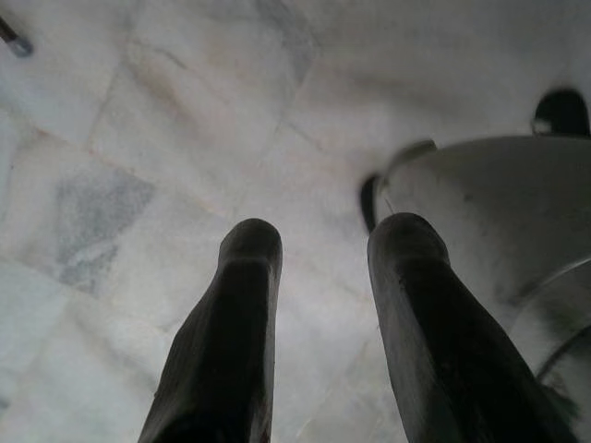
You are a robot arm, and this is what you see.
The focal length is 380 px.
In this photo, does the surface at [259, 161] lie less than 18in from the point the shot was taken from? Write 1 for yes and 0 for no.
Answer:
0
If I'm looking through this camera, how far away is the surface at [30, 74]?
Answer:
The depth is 585mm.
